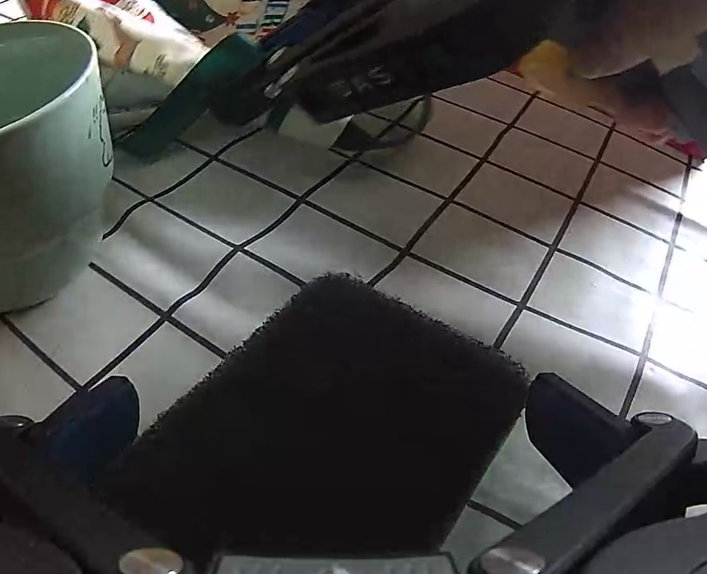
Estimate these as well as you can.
Camera-to-ribbon near (x=183, y=99) range?
Answer:
Approx. 23.4 cm.
Camera-to-spot at (x=700, y=28) range?
Answer:
Approx. 15.4 cm.
Camera-to-spot at (x=263, y=63) range?
Answer:
Approx. 22.4 cm.
